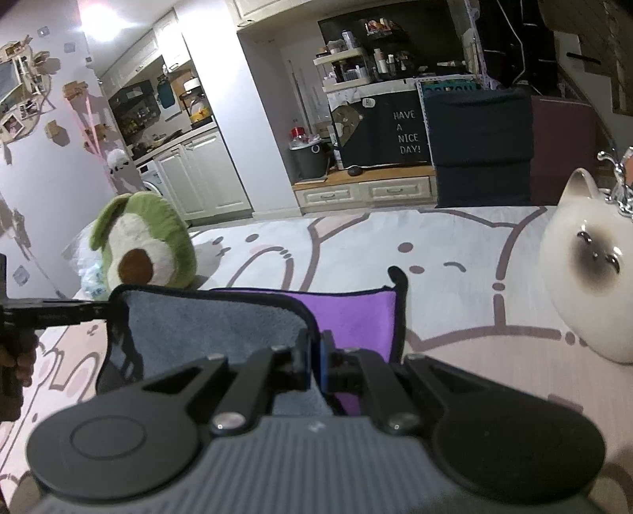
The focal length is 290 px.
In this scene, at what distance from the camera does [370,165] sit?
6.293ft

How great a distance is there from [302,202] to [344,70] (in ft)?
3.399

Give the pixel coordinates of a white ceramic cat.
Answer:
(590,273)

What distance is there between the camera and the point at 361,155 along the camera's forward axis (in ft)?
6.229

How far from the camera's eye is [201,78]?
67.64 inches

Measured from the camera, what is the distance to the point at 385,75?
1503mm

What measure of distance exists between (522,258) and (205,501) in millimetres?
349

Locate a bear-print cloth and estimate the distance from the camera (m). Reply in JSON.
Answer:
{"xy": [455, 245], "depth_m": 0.326}

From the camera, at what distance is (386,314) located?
271mm

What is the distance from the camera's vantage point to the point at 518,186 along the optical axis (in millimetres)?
838

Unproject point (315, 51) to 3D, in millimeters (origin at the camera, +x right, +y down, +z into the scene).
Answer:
(-5, -1634, 1775)

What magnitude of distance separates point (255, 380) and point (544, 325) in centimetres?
25.7

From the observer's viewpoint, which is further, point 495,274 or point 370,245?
point 370,245

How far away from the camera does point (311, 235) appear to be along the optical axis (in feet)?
1.443

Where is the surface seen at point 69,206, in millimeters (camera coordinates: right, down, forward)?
(-903, -228, 778)

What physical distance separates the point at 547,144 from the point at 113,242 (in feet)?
5.747

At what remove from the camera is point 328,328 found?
11.04 inches

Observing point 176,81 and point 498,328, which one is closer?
point 498,328

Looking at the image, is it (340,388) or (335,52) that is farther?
(335,52)
